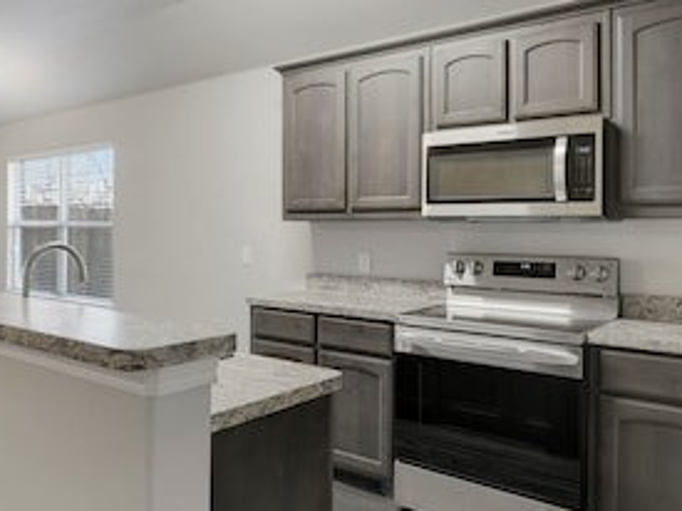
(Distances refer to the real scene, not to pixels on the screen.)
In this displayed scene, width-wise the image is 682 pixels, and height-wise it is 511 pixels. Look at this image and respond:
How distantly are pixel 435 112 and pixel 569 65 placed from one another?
0.63m

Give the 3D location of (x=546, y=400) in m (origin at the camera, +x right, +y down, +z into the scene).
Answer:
(0.79, 0.59, 3.13)

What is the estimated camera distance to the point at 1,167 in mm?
6525

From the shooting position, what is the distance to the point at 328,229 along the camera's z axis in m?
4.37

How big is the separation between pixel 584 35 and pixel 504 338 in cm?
138

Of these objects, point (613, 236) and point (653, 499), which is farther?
point (613, 236)

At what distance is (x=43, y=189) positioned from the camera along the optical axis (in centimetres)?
628

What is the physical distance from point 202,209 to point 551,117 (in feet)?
8.35

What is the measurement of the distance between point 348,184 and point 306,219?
363mm

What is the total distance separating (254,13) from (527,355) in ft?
8.16

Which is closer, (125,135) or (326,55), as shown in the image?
(326,55)

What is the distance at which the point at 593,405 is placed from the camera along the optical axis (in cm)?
303

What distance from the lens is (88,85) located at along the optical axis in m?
5.31

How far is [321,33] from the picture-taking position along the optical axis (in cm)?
408

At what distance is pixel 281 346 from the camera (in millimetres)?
3846

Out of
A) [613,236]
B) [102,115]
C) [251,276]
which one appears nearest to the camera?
[613,236]

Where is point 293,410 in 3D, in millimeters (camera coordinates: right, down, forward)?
(-143, 407, 1808)

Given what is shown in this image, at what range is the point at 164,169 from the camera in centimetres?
512

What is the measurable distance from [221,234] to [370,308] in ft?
5.32

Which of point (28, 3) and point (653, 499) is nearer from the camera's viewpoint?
point (653, 499)

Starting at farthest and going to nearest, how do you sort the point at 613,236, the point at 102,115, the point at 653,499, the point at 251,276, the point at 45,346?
the point at 102,115 > the point at 251,276 > the point at 613,236 > the point at 653,499 > the point at 45,346

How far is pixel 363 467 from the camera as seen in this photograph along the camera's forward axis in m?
3.63

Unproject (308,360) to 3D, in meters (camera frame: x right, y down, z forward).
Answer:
(-0.21, 0.56, 3.71)
